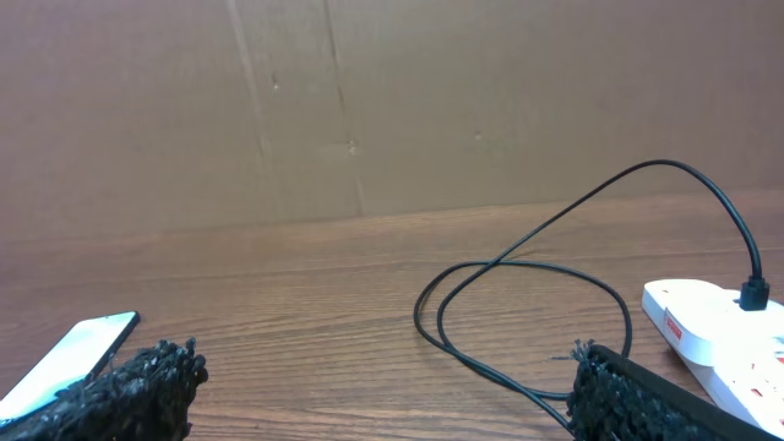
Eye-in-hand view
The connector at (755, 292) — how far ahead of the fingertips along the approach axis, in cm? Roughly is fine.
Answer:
roughly 15 cm
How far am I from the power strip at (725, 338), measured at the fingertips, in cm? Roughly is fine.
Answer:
roughly 28 cm
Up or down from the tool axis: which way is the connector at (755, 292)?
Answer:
down
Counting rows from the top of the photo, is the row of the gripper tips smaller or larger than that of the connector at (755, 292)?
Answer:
larger
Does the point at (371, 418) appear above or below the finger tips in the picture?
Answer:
below
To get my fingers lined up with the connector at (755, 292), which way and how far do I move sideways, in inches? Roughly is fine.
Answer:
right 10 in
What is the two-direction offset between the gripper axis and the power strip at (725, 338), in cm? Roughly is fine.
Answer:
right 22 cm, then down 11 cm
